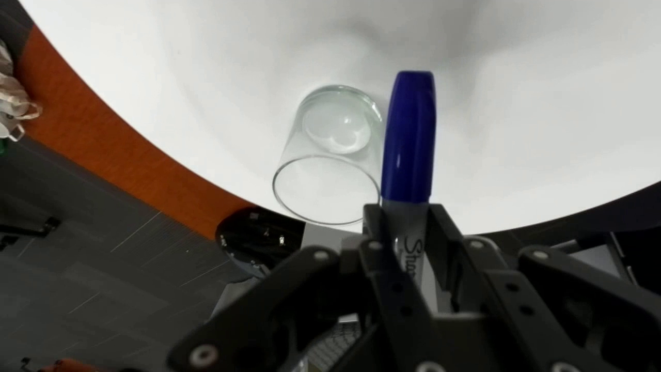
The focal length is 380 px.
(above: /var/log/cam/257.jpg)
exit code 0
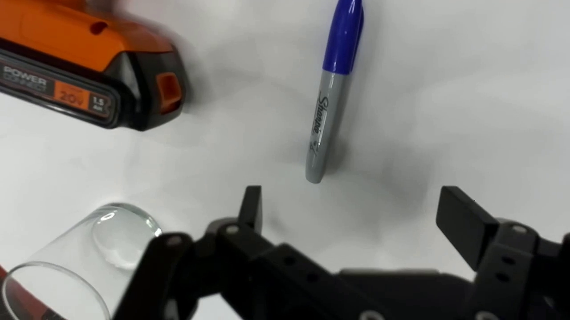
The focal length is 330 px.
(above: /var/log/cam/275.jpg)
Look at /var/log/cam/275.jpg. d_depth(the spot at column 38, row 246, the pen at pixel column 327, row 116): 0.099 m.
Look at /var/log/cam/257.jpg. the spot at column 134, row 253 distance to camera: 2.138 m.
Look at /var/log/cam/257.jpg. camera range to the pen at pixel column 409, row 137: 0.137 m.
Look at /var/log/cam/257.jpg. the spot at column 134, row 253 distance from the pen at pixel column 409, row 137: 2.341 m.
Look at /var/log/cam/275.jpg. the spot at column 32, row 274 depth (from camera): 0.225 m.
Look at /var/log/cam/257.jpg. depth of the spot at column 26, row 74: 1.286 m.
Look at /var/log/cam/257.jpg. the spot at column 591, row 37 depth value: 0.255 m.
